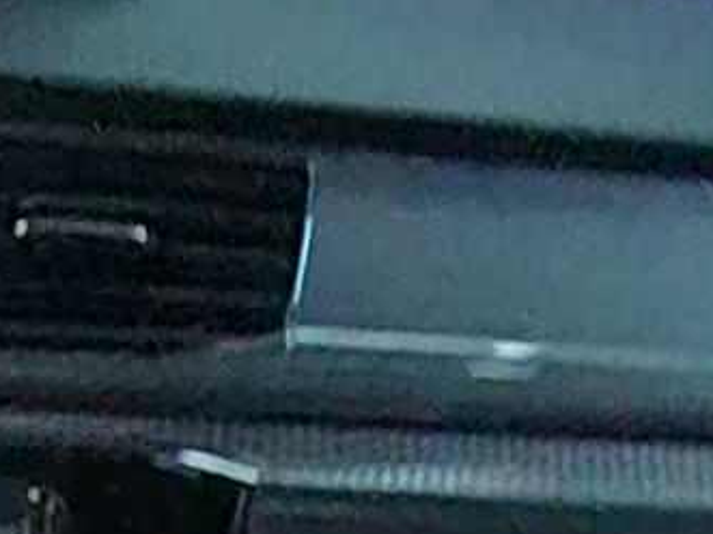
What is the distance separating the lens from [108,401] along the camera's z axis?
14.57 inches

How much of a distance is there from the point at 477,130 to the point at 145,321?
0.339 ft

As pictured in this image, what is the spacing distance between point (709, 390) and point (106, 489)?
160 millimetres

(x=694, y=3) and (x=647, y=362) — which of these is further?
(x=694, y=3)

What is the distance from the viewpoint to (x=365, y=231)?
1.279 ft

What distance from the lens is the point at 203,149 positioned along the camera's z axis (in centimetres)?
38.9

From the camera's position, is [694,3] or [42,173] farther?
[694,3]

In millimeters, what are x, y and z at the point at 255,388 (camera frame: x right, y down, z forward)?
(-25, 31, 376)

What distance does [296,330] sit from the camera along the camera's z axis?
38.0 centimetres

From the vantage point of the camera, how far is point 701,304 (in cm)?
40.2

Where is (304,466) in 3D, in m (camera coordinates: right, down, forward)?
(-0.013, 0.050, 0.374)

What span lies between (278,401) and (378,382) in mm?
26

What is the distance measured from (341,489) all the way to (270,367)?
3.5 cm

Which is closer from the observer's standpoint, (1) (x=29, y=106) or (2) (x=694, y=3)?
(1) (x=29, y=106)

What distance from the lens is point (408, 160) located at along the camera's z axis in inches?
15.59

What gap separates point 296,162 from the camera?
0.395 m

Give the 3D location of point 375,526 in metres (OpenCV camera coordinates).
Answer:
(0.005, 0.065, 0.377)

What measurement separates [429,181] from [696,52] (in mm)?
212

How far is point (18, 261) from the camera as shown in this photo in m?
0.373

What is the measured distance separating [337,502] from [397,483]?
0.016m

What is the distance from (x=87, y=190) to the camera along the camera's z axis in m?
0.376
